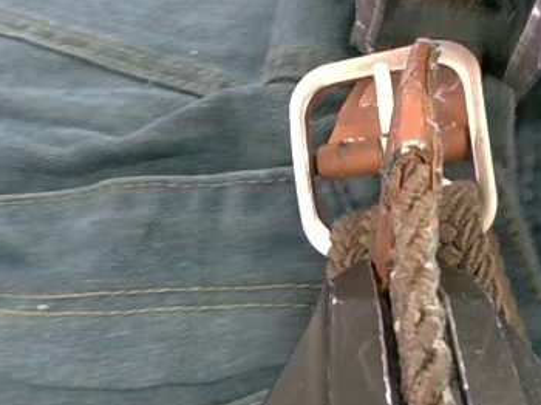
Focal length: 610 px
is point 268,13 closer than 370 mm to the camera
Yes

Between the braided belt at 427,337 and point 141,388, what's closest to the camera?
The braided belt at 427,337

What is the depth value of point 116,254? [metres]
0.177 m

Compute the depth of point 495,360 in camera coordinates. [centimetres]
6.3 cm

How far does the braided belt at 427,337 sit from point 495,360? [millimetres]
8 mm

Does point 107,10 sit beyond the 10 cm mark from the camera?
Yes

